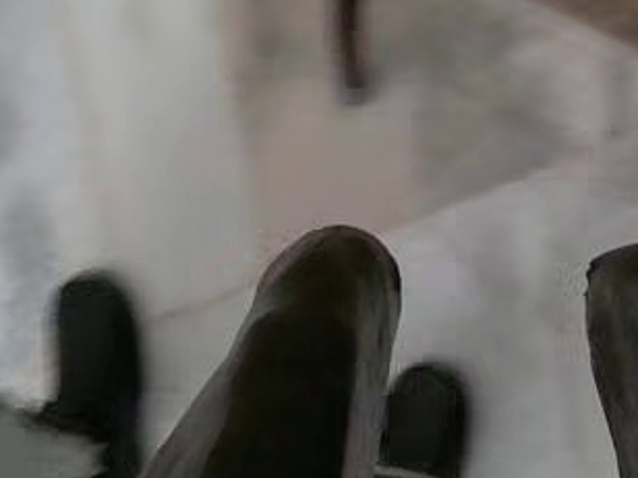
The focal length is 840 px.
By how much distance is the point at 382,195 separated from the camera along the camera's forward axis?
0.643 meters

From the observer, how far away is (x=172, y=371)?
2.244 ft

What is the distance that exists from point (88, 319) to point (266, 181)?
16.9cm

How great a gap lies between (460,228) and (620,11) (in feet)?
0.946

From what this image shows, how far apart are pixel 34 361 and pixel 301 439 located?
692mm

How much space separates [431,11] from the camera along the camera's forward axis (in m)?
0.631

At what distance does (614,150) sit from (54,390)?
0.455m

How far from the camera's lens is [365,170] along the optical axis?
0.645 m

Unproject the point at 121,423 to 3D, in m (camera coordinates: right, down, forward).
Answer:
(-0.144, 0.137, 0.658)

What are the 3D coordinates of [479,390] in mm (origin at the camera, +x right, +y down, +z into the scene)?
(122, 116, 631)

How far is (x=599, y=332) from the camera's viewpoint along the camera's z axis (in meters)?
0.098

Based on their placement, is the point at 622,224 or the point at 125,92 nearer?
the point at 622,224

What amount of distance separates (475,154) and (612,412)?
546 millimetres

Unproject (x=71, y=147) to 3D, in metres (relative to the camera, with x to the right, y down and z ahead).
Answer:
(-0.193, -0.073, 0.702)

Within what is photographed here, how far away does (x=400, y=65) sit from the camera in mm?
637

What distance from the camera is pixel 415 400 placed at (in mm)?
620

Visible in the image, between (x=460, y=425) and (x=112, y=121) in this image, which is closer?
(x=460, y=425)

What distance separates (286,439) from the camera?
6.2 cm

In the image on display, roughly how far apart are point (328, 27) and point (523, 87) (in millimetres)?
157

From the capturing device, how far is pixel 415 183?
637mm
